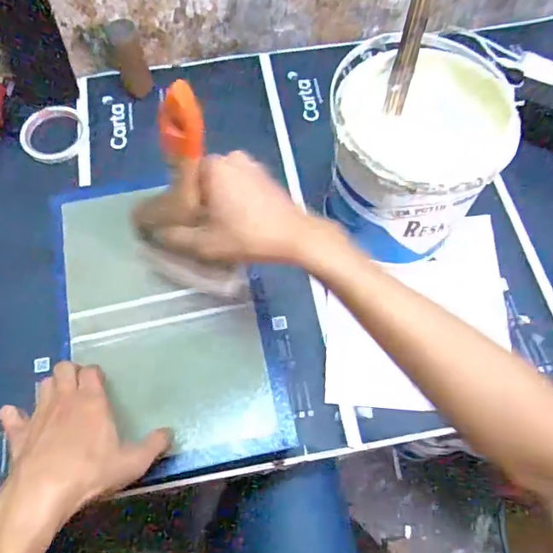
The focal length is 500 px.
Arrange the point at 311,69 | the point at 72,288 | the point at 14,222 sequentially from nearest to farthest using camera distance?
1. the point at 72,288
2. the point at 14,222
3. the point at 311,69

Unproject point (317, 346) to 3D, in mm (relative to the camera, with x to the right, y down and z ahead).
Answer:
(48, 83, 589)

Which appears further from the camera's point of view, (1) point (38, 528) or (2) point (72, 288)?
(2) point (72, 288)

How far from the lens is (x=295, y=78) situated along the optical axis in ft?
2.555

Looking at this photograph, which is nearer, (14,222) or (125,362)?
(125,362)

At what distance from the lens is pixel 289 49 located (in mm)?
799

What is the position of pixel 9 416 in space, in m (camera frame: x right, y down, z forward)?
(-0.210, 0.110, 0.391)

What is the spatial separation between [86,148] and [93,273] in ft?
0.900

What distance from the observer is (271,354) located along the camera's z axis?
590 mm

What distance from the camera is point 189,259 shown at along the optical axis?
42.2 centimetres

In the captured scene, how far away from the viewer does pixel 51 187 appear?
70.3cm

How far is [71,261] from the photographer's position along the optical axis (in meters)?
0.527

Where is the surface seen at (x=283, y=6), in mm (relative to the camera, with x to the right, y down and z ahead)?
(11, -405, 743)

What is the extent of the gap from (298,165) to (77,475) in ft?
1.647

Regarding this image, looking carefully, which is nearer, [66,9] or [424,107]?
[424,107]

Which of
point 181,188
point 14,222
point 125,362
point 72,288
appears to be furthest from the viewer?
point 14,222

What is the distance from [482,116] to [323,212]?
22.3cm

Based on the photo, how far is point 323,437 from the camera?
544 millimetres

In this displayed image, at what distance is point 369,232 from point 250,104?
34.1 cm

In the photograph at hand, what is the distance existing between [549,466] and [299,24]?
71.2 centimetres

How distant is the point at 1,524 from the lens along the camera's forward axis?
1.026 ft

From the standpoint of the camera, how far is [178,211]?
0.384 meters

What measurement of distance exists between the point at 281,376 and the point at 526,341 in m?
0.300
